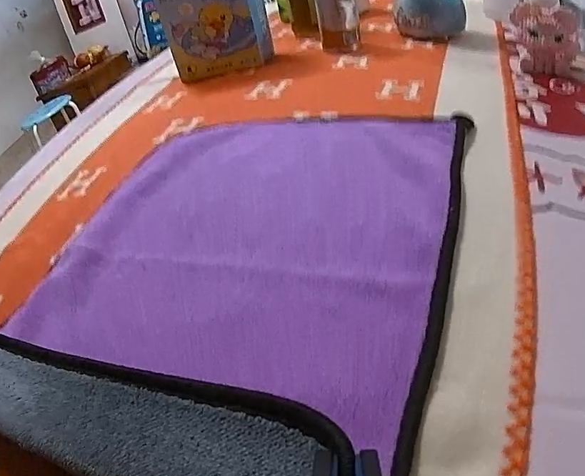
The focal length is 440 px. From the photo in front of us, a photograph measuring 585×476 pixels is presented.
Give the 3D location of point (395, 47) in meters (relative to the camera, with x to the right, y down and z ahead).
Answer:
(0.126, -0.263, 0.539)

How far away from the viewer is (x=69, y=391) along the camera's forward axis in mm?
164

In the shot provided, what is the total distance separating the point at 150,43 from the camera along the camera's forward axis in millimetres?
2401

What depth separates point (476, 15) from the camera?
66.5 cm

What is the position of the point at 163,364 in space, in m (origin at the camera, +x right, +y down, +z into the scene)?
(-0.069, 0.063, 0.216)

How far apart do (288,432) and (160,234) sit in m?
0.215

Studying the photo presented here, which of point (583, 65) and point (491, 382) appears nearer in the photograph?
point (491, 382)

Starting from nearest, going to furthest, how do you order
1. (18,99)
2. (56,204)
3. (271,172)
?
1. (271,172)
2. (56,204)
3. (18,99)

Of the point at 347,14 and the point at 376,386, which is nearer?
the point at 376,386

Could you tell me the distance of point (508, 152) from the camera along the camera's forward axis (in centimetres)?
30.9

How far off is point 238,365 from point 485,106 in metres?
0.327

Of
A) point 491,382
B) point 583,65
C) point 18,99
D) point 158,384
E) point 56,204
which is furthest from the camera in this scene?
point 18,99

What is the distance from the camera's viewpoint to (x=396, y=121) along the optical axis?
0.353 m

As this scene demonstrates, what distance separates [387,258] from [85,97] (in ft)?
8.403

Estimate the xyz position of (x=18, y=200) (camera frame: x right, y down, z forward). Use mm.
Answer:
(-333, -66, 459)

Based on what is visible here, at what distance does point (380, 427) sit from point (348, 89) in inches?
14.34

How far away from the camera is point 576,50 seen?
41.9 centimetres

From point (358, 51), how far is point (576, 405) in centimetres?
50.7

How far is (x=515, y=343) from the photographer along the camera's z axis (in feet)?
0.607

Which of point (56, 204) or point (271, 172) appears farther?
point (56, 204)

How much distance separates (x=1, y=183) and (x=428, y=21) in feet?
10.444

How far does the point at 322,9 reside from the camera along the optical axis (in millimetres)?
519

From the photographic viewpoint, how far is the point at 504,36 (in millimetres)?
552
